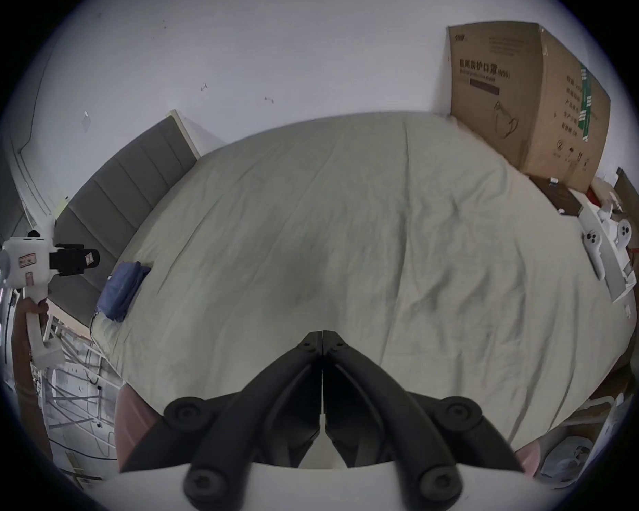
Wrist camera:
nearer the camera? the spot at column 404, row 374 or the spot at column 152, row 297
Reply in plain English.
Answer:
The spot at column 404, row 374 is the nearer one.
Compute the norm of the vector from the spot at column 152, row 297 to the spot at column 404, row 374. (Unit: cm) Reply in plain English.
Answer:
approx 50.5 centimeters
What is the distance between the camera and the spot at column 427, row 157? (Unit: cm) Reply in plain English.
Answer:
The camera is 41.7 centimeters from the spot at column 427, row 157.
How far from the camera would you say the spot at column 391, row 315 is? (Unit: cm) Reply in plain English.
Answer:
Looks like 22.3 centimeters.
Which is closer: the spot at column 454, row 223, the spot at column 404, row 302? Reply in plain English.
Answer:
The spot at column 404, row 302 is in front.
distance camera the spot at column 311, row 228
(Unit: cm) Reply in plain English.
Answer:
34.3 centimeters or so.
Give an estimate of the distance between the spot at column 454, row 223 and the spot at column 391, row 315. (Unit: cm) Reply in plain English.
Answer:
Estimated: 20.1 centimeters.
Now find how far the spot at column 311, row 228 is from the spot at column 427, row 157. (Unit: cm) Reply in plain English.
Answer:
They're about 37.2 centimeters apart.
